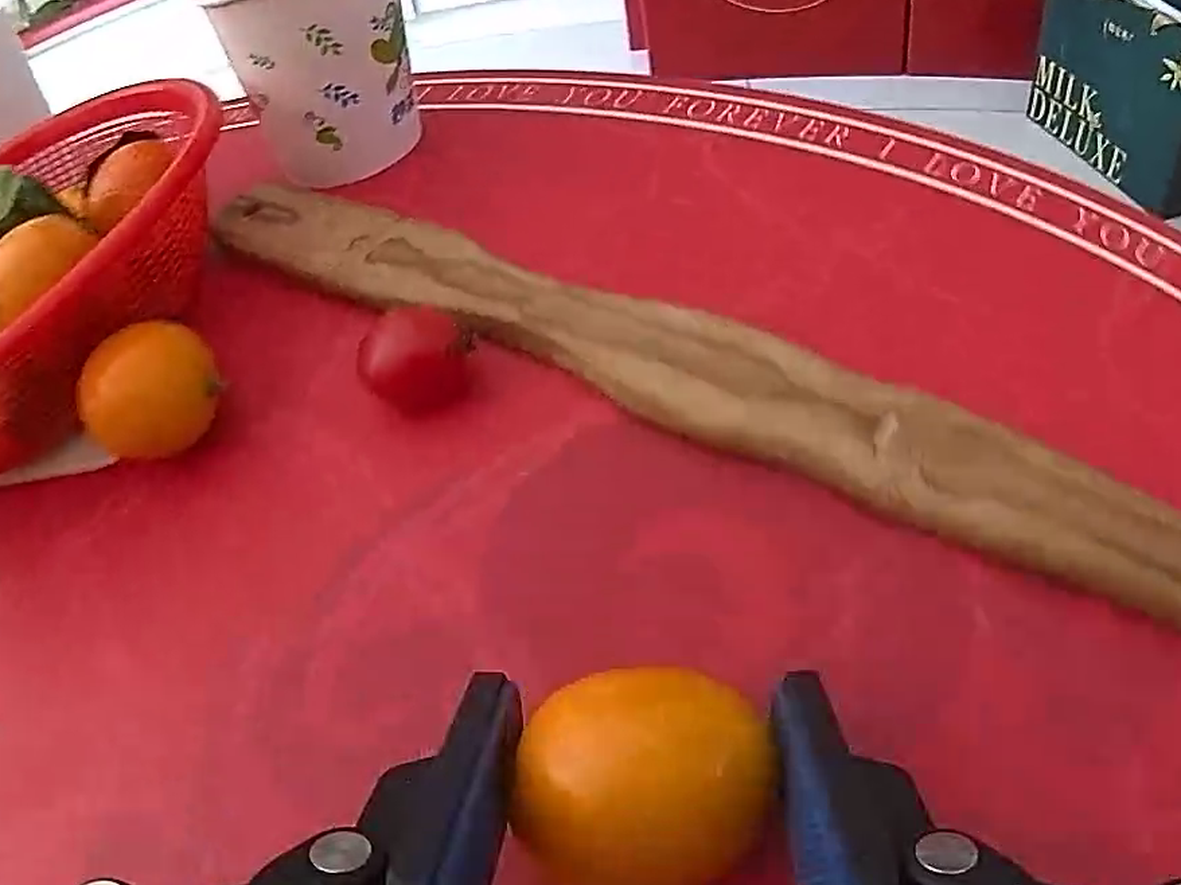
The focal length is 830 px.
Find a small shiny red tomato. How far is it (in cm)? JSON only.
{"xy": [412, 359], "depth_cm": 17.3}
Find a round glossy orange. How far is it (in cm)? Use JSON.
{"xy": [644, 783], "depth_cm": 9.7}
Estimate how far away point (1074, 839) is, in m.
0.114
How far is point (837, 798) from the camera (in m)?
0.087
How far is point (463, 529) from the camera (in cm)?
16.5
